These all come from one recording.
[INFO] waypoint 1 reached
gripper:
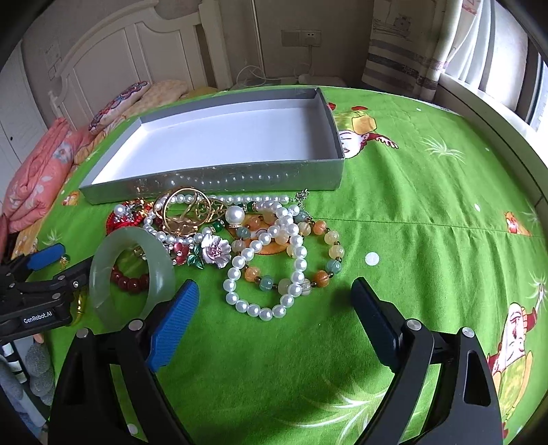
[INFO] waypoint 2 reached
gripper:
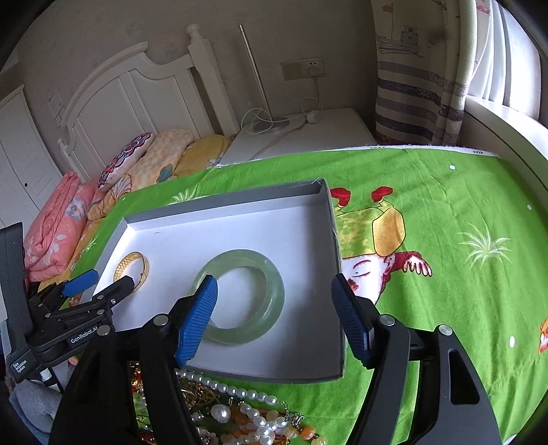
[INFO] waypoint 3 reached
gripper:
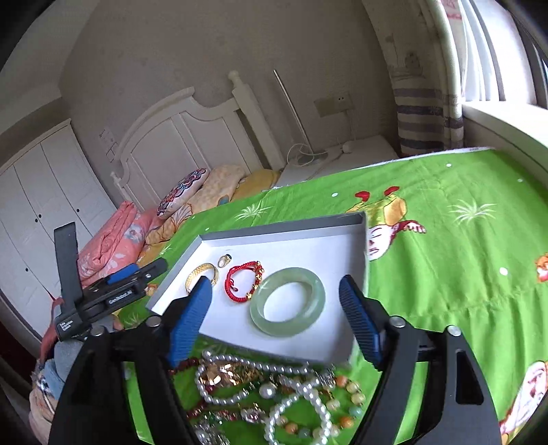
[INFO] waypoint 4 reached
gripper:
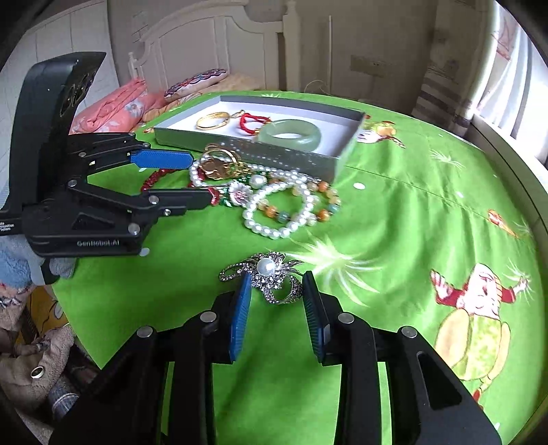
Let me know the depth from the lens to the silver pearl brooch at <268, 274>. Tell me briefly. Looks like 12.9 cm.
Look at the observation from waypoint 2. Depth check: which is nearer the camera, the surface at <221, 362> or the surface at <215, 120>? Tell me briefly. The surface at <221, 362>, I think.
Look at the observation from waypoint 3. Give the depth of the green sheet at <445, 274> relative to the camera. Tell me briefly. 14.9 cm from the camera.
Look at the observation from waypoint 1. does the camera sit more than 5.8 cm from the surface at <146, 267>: Yes.
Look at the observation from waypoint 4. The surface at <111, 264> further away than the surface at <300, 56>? No.
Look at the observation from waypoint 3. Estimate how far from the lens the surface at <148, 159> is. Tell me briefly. Looks like 128.5 cm.
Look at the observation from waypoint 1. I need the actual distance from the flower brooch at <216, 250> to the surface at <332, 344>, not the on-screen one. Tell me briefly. About 9.0 cm.
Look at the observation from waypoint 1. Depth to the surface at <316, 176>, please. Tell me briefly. 15.2 cm from the camera.
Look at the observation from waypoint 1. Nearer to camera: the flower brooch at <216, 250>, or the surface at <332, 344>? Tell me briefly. Should be the surface at <332, 344>.
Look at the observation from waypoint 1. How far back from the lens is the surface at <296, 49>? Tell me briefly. Maybe 69.9 cm.
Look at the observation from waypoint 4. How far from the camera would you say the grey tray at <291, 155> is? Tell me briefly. Roughly 19.2 cm.
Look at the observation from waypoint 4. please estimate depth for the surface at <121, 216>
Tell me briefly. Approximately 10.1 cm.
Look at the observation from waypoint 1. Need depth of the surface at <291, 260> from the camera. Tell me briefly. Roughly 13.4 cm from the viewpoint.
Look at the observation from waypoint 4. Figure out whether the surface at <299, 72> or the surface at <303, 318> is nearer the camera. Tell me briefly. Closer: the surface at <303, 318>
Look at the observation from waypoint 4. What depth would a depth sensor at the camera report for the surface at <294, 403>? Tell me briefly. Somewhere near 8.4 cm.
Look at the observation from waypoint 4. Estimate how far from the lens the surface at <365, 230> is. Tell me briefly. The camera is 15.9 cm from the surface at <365, 230>.
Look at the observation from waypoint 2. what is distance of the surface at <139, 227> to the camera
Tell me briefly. Somewhere near 26.4 cm.
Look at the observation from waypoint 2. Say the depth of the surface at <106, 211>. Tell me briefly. Depth: 72.8 cm.
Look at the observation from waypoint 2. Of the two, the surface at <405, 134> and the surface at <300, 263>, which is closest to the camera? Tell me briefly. The surface at <300, 263> sits closer.
